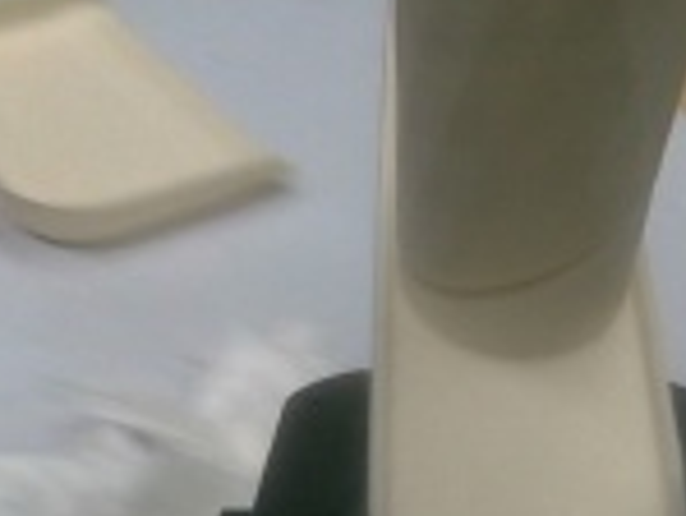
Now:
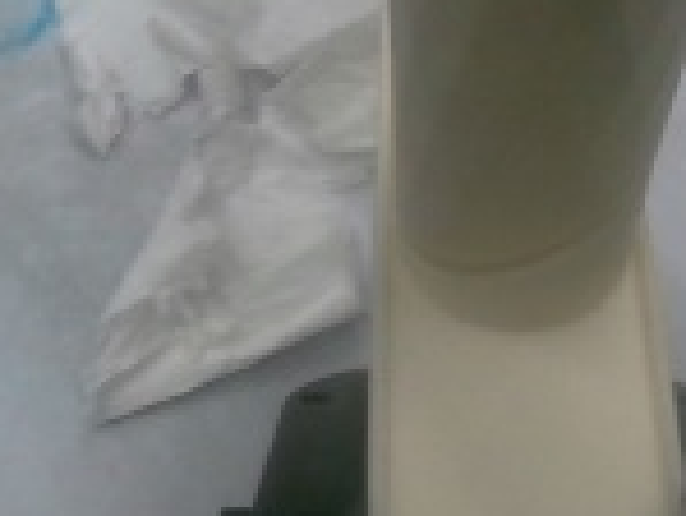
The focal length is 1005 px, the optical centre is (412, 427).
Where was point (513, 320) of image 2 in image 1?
moved
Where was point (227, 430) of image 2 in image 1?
out of view
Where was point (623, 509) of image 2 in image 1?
moved
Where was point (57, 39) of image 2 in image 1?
out of view
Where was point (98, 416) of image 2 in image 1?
out of view
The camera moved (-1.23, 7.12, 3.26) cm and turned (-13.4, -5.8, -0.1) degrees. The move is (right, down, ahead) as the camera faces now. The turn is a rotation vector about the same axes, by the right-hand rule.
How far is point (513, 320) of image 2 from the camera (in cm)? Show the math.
Match in image 1: it moved, so can't triangulate
Depth by eye ≈ 9.7 cm
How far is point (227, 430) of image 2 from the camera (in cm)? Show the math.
Match in image 1: out of view, so can't triangulate
Depth by eye ≈ 18.7 cm
